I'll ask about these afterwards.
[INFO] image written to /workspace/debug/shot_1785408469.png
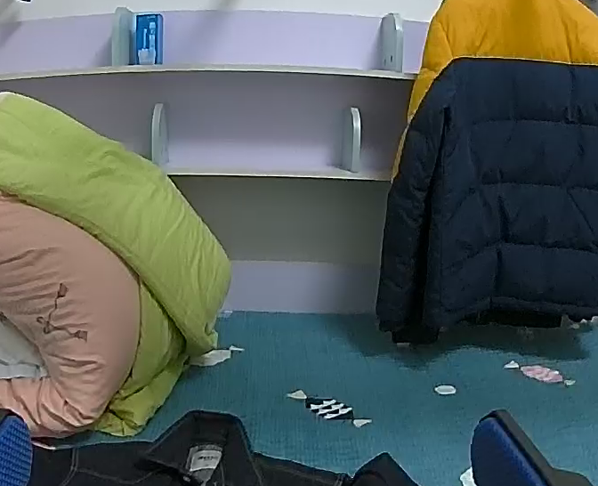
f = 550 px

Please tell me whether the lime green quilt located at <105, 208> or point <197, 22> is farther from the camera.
Point <197, 22>
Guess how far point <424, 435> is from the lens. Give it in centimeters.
92.8 cm
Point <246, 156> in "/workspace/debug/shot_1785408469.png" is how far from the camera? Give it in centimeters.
132.7 cm
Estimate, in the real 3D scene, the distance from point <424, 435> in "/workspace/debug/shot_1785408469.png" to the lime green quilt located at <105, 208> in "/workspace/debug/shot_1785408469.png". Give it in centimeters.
70.0 cm
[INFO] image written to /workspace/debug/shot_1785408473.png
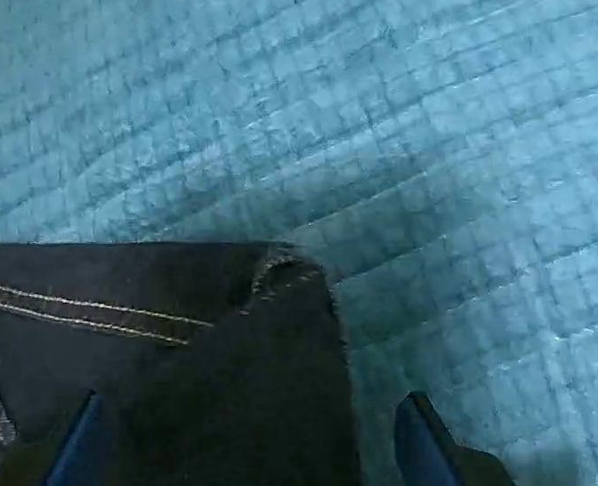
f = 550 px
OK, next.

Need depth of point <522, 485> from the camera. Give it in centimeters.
12.4 cm
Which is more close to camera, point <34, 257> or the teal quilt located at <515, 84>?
The teal quilt located at <515, 84>
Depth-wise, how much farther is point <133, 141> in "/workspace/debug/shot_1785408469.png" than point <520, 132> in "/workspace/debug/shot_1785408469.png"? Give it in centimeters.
23.5 cm
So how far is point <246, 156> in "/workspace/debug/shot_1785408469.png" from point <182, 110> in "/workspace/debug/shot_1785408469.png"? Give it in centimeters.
19.0 cm
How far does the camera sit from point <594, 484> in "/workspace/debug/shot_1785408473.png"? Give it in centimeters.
11.8 cm
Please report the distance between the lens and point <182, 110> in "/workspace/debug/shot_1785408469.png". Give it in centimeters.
128.4 cm
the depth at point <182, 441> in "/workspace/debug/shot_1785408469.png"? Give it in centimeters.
85.2 cm
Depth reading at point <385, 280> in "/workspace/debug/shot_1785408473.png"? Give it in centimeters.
15.0 cm
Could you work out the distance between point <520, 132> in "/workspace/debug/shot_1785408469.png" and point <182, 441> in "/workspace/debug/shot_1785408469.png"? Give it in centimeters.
87.2 cm
